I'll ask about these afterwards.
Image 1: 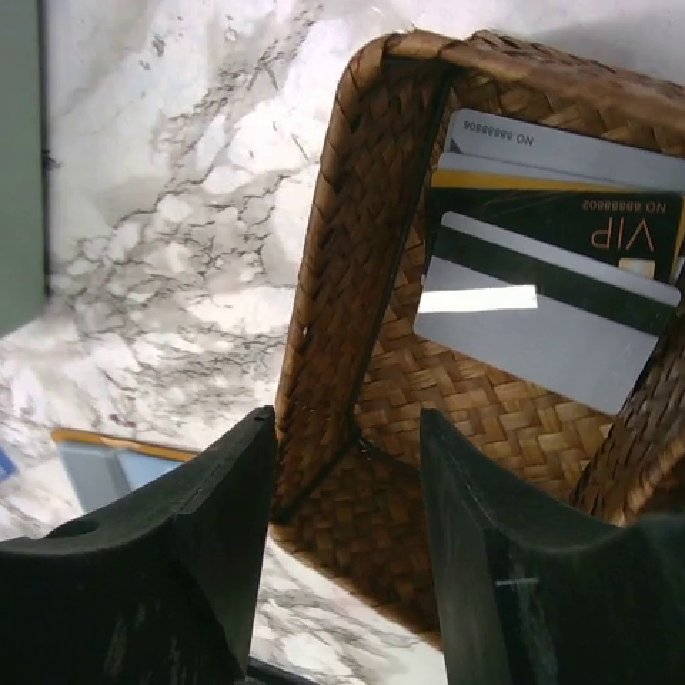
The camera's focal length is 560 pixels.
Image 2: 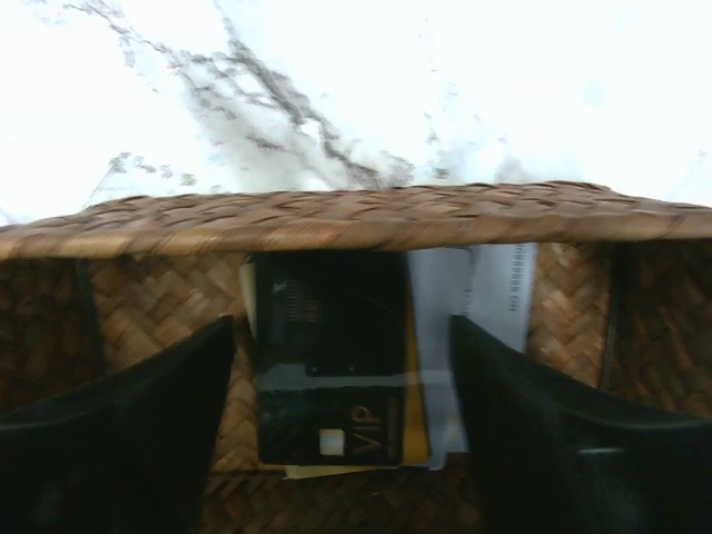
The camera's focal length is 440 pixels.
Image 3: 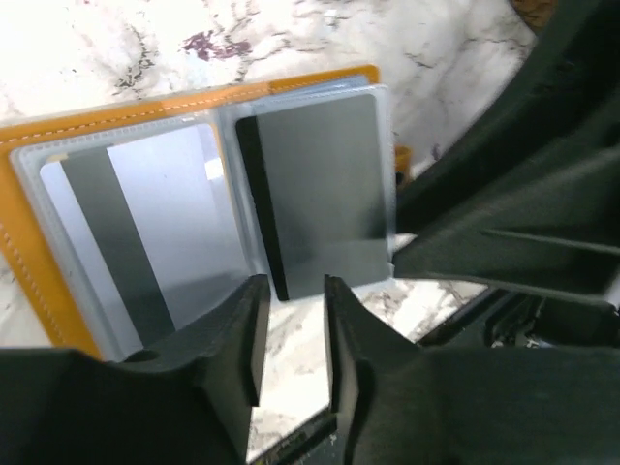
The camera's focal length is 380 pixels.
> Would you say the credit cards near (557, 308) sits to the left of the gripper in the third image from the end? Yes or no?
no
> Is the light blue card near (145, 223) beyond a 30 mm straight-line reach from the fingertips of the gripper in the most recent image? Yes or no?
yes
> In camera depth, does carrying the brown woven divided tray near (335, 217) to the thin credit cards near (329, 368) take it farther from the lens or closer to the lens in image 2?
farther
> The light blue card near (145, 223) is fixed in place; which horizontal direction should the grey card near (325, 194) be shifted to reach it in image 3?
left
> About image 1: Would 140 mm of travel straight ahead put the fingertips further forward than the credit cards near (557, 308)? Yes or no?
yes
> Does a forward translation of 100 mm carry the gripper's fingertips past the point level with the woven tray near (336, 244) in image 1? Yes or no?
yes
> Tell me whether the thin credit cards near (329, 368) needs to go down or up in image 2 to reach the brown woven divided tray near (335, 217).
up
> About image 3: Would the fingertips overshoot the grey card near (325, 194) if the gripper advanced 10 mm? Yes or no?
no
